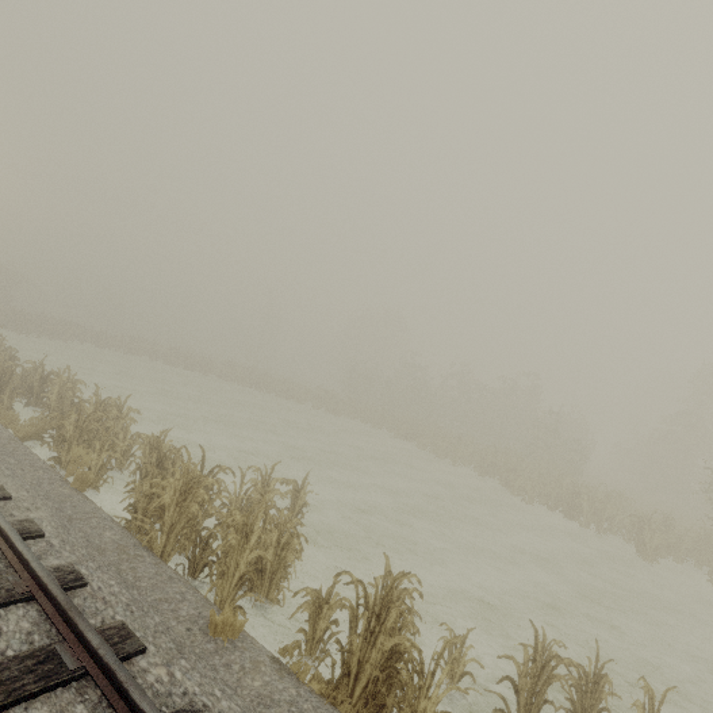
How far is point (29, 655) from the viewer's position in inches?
139

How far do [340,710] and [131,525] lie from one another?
4.94 m

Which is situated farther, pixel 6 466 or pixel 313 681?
pixel 6 466

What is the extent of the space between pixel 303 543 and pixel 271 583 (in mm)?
3712

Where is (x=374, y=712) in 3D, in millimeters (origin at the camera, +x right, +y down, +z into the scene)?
(169, 3829, 4738)

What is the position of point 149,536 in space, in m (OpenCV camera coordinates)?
(-3.20, 2.78, 6.48)

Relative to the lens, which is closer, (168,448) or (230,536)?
(230,536)

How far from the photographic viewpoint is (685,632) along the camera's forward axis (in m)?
11.4

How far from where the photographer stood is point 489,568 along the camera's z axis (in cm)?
1208

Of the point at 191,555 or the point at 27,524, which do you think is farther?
the point at 191,555

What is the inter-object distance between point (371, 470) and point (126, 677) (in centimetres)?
1812

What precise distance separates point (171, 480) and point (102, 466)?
3.20m

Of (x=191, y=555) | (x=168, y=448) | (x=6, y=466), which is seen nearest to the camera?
(x=191, y=555)

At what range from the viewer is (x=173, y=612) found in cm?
495

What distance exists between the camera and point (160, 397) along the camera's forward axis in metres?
24.9

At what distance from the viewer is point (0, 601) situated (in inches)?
157

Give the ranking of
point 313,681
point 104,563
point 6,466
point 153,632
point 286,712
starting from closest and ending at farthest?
point 286,712
point 153,632
point 313,681
point 104,563
point 6,466

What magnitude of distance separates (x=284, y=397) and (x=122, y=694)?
113ft

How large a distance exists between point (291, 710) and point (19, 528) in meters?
4.04

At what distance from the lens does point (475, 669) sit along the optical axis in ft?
24.3
